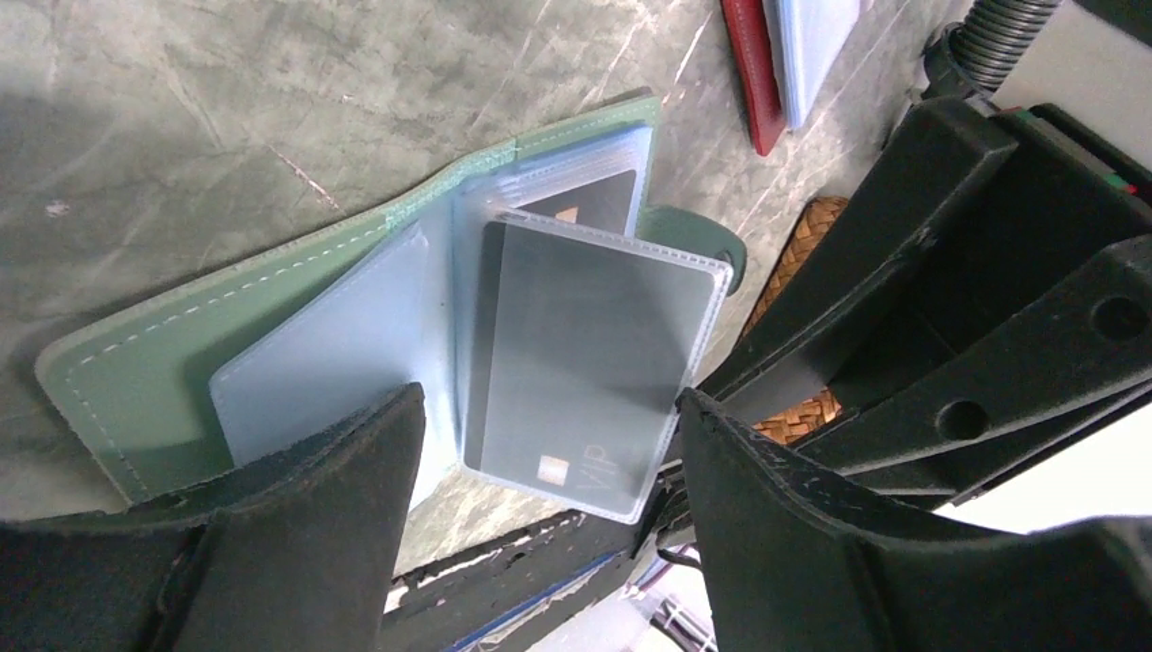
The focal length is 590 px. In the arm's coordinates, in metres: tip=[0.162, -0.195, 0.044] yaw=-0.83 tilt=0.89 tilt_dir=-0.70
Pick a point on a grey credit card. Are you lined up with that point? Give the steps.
Grey credit card: at (594, 204)
Going straight down, the gripper lands at: (532, 386)
Offset right in the image ≈ 0.048 m
Offset up in the image ≈ 0.024 m
Image right, in the arm's axes = (cos(yaw), sin(yaw)) = (cos(-0.83), sin(-0.83)) = (0.675, -0.738)
Image up, in the arm's axes = (-sin(yaw), cos(yaw)) = (0.738, 0.675)
Move = offset right × image right + offset up × image up = 0.048 × (0.675, -0.738) + 0.024 × (0.738, 0.675) = (0.050, -0.019) m
Target = tip + move = (0.162, -0.195) + (0.050, -0.019) = (0.212, -0.214) m
Distance to move = √(0.050² + (-0.019)²) = 0.053 m
Lined up (within 0.02 m)? 0.053 ≥ 0.02, so no
